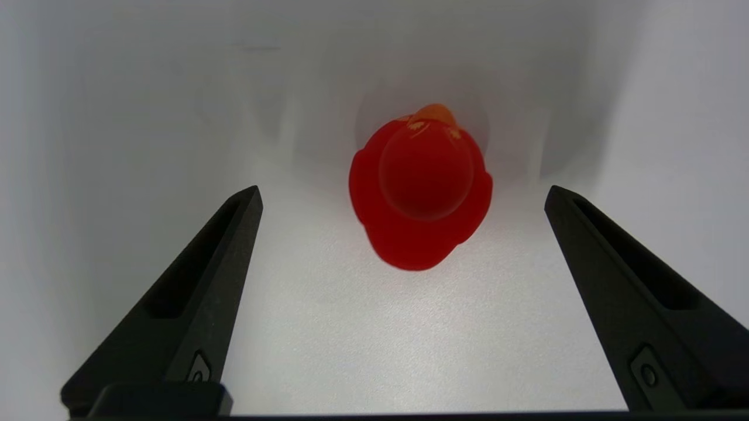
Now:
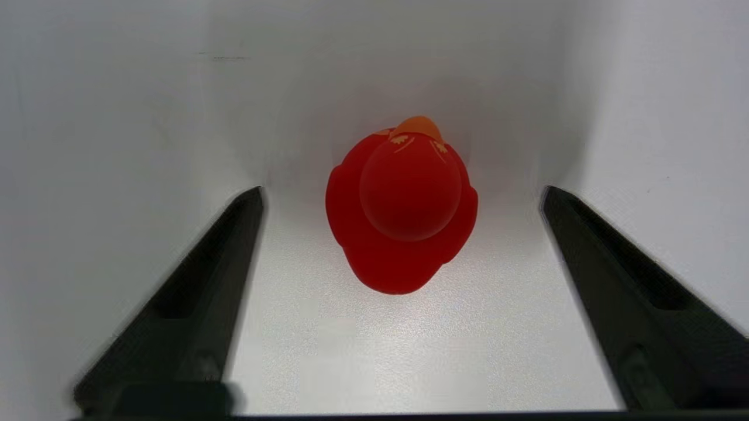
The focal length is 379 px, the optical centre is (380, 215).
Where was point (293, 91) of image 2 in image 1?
[321, 79]
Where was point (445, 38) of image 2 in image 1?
[466, 28]
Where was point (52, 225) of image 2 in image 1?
[109, 201]
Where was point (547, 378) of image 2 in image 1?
[559, 359]
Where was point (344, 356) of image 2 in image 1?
[364, 329]
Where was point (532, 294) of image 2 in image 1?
[546, 278]
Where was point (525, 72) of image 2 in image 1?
[545, 60]
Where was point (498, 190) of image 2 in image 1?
[514, 175]
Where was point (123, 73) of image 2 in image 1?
[169, 63]
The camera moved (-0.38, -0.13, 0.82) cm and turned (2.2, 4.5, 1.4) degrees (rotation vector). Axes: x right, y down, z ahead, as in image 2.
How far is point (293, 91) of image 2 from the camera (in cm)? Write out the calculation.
Same point in image 1: (321, 79)
Lens distortion: small
Without the rotation = (321, 79) rotated by (-2.2, -4.5, -1.4) degrees = (288, 95)
Disparity in x = 288 - 293 = -5 px, too small to triangulate
Estimated depth ≈ 12.4 cm
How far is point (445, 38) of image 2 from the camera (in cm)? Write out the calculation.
Same point in image 1: (466, 28)
Lens distortion: small
Without the rotation = (466, 28) rotated by (-2.2, -4.5, -1.4) degrees = (430, 47)
Disparity in x = 430 - 445 = -15 px
Pixels from centre = 430 - 380 = 50 px
Depth = (focal length × move right - pixels from centre × move ahead) / disparity = (379 × (-0.38) - 50 × 0.82) / (-15) = (-144.02 - 41) / (-15) = -185.02 / (-15) = 12.3 cm
